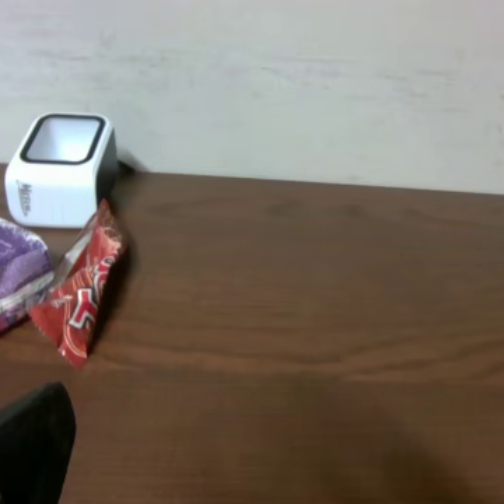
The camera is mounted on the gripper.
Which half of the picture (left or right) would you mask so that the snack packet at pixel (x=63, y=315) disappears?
left
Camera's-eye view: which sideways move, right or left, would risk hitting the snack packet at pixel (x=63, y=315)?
left
